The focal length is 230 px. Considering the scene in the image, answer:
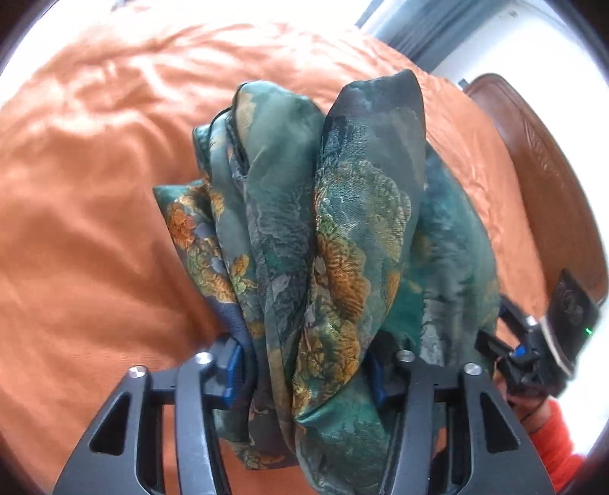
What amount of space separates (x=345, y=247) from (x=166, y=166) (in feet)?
0.642

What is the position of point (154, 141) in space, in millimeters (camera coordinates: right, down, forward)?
(-148, -111, 182)

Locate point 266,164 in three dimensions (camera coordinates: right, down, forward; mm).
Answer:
(-15, -37, 94)

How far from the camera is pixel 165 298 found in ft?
0.511

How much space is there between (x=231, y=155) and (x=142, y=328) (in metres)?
0.138

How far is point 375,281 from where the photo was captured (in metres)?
0.078

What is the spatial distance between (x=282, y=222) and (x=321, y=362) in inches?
2.16

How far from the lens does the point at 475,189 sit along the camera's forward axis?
57.5cm

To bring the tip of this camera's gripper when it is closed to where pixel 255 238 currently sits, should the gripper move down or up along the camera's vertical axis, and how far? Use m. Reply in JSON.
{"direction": "up", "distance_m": 0.040}

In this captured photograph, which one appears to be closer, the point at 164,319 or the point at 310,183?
the point at 310,183

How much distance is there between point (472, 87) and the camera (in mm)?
1141

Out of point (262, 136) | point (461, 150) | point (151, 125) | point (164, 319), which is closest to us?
point (262, 136)

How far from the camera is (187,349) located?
0.496 ft

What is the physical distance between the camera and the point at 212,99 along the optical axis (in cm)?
23.3

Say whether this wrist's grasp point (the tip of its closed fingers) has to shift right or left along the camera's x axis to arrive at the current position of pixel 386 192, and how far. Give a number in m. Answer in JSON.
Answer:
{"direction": "right", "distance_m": 0.031}

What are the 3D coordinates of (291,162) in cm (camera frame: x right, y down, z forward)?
(-0.5, -3.9, 9.7)

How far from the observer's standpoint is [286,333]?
8.8cm

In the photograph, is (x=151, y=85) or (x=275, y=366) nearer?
(x=275, y=366)

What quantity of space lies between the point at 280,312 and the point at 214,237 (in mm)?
49

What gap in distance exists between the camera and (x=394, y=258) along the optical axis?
80 millimetres

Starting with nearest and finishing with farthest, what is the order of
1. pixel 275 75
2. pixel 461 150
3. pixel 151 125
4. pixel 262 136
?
pixel 262 136, pixel 151 125, pixel 275 75, pixel 461 150

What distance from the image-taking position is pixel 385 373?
0.245 ft

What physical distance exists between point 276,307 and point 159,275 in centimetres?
12.3

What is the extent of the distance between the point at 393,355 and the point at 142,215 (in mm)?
200

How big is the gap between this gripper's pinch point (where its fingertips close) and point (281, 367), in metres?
0.047

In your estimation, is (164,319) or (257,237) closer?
(257,237)

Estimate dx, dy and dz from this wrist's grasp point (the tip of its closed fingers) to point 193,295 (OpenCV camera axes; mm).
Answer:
(-81, -3, 31)
